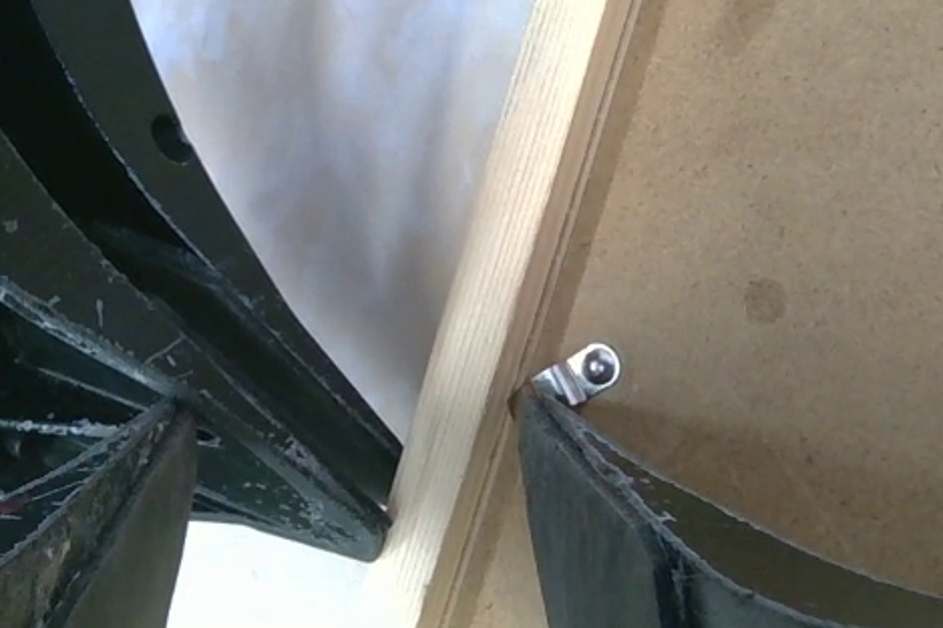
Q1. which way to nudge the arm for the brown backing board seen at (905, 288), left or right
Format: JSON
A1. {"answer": "right"}

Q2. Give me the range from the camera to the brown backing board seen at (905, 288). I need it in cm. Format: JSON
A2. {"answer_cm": 11.4}

